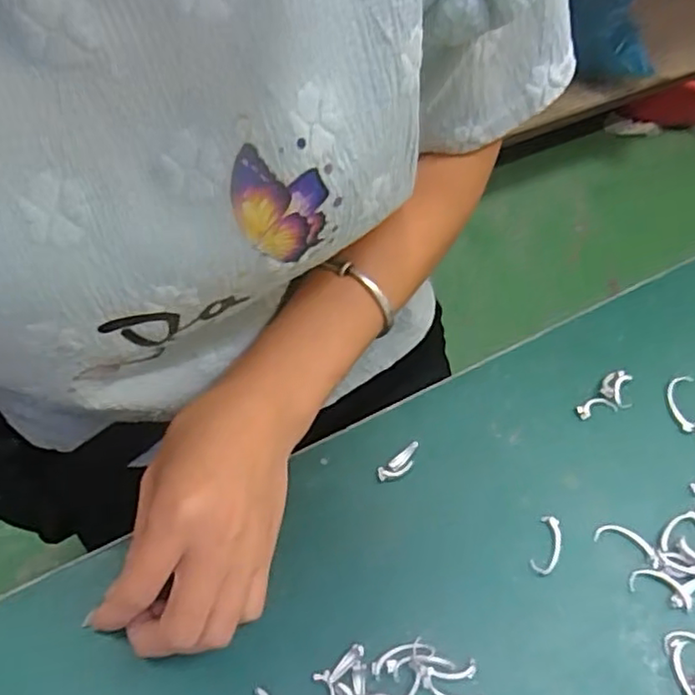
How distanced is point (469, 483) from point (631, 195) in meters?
1.376

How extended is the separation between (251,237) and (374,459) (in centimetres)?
15.4

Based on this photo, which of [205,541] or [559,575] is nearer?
[205,541]

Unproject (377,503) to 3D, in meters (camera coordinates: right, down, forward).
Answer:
(0.015, 0.081, 0.341)

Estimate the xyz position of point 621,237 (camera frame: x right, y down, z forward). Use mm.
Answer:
(606, -242, 1453)

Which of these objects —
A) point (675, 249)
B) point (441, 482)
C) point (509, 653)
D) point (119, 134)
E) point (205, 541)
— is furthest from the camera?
point (675, 249)

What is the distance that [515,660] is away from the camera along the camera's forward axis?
1.018ft

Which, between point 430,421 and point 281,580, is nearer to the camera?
point 281,580

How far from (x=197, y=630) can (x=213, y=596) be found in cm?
1.4

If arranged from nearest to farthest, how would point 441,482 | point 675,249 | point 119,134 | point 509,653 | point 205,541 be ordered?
point 119,134 → point 205,541 → point 509,653 → point 441,482 → point 675,249

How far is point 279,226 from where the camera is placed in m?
0.253

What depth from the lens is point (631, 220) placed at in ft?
4.855

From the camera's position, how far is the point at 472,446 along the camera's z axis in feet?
1.182

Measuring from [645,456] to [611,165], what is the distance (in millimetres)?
1390

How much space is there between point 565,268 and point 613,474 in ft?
3.689

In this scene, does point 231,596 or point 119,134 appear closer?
point 119,134

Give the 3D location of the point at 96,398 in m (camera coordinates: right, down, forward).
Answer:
(-0.116, 0.023, 0.305)

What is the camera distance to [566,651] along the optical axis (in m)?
0.316

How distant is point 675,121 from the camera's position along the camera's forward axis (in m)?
1.530

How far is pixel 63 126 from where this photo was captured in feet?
0.703

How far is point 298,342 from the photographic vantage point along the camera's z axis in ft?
1.124

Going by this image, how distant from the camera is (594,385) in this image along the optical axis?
38.4cm
